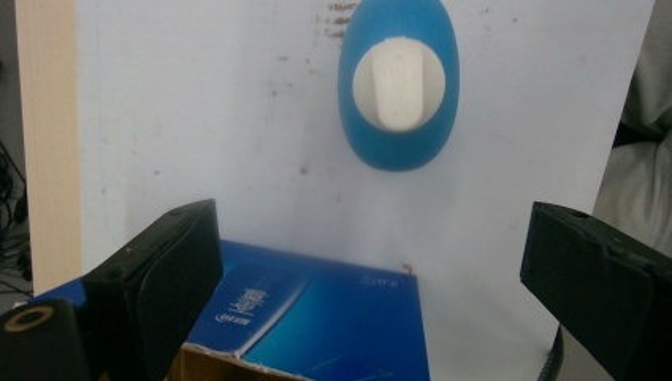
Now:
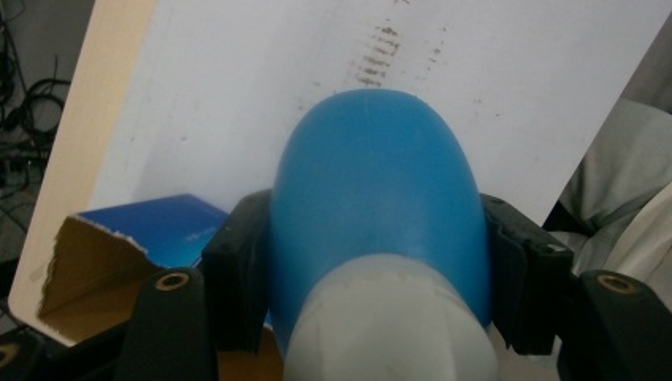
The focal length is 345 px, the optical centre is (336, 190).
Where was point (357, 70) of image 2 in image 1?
[325, 25]
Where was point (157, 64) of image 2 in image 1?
[101, 98]
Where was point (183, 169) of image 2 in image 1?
[167, 206]
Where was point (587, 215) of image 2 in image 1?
[650, 118]
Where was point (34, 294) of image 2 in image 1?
out of view
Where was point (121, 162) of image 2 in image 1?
[100, 220]
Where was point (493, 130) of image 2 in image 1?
[515, 41]
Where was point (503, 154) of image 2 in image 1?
[536, 67]
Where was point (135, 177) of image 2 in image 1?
[120, 231]
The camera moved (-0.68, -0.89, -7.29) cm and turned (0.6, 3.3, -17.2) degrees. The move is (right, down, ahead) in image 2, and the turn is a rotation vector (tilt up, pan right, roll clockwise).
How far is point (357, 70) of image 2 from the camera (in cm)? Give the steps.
In image 1: (325, 25)
Lens distortion: small
With the camera's turn undone = (325, 25) rotated by (-0.6, -3.3, 17.2) degrees = (354, 31)
Disparity in y = 31 - 70 = -39 px
Pixels from centre = 31 - 190 = -159 px
Depth = (focal length * move down - pixels from centre * move ahead) / disparity = (345 * (-0.89) - (-159) * (-7.29)) / (-39) = (-307.05 - 1159.11) / (-39) = -1466.16 / (-39) = 37.6 cm
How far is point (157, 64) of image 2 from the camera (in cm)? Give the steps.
In image 1: (101, 98)
Lens distortion: small
With the camera's turn undone = (101, 98) rotated by (-0.6, -3.3, 17.2) degrees = (111, 28)
Disparity in x = 111 - 157 = -46 px
Pixels from centre = 111 - 336 = -225 px
Depth = (focal length * move right - pixels from centre * move ahead) / disparity = (345 * (-0.68) - (-225) * (-7.29)) / (-46) = (-234.6 - 1640.25) / (-46) = -1874.85 / (-46) = 40.8 cm
